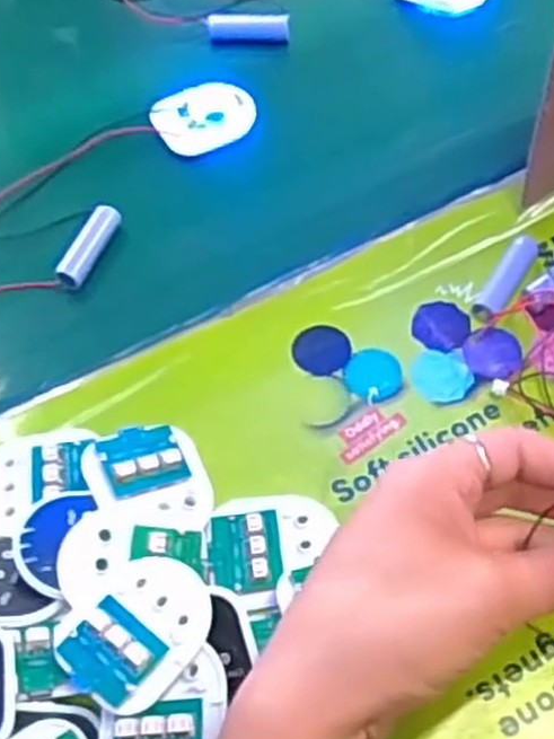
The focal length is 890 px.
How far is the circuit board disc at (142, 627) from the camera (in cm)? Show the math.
Edges: (187, 566), (84, 693)
Physical span ≈ 6.2 cm
Apparent span = √((187 − 84)² + (693 − 566)²) = 164 px
Depth = focal length × physical span / apparent span = 890 × 6.2 / 164 = 33.6 cm
